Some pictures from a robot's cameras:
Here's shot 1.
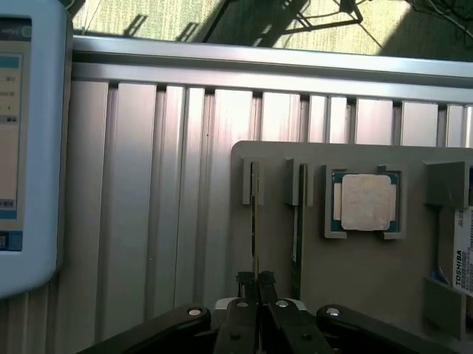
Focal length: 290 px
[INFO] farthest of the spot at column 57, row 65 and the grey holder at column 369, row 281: the grey holder at column 369, row 281
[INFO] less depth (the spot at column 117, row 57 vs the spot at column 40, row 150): the spot at column 40, row 150
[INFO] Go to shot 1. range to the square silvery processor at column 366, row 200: 224 mm
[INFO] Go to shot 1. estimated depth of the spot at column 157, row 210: 239 mm
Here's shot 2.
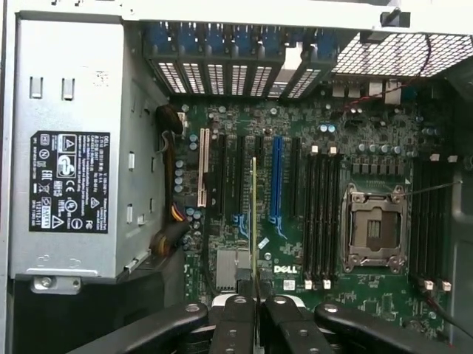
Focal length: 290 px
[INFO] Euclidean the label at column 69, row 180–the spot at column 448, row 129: 390 mm
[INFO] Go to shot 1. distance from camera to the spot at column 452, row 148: 242 mm
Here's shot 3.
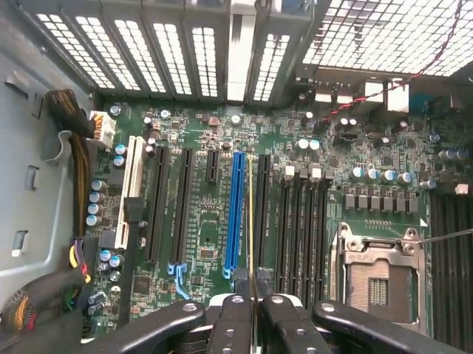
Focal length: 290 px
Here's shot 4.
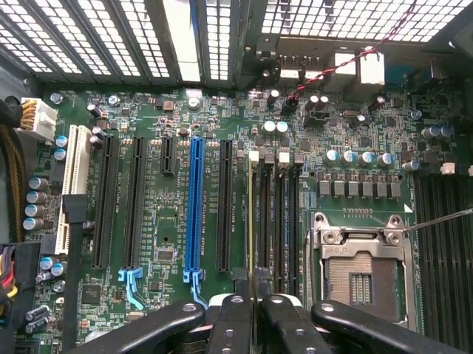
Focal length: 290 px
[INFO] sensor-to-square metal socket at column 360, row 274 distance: 199 mm
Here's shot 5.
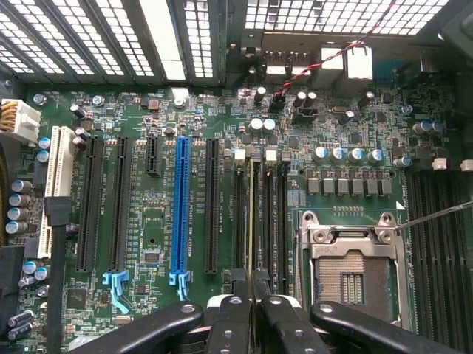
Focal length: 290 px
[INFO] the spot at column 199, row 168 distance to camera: 205 mm
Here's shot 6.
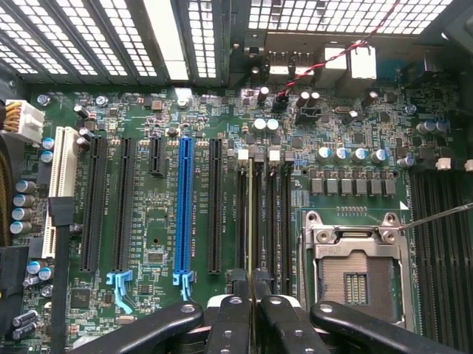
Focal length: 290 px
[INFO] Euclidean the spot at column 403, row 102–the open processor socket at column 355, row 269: 131 mm
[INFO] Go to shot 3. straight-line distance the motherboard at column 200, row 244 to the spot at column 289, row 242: 69 mm
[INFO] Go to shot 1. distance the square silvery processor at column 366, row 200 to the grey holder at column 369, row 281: 69 mm
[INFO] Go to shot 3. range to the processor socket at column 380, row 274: 225 mm
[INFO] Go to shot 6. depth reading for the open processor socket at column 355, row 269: 194 mm
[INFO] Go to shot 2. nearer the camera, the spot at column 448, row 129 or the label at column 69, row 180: the label at column 69, row 180
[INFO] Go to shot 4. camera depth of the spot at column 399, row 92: 226 mm
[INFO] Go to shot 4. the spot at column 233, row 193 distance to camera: 207 mm
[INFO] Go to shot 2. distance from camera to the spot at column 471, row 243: 309 mm
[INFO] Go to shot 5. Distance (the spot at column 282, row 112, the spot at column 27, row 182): 184 mm
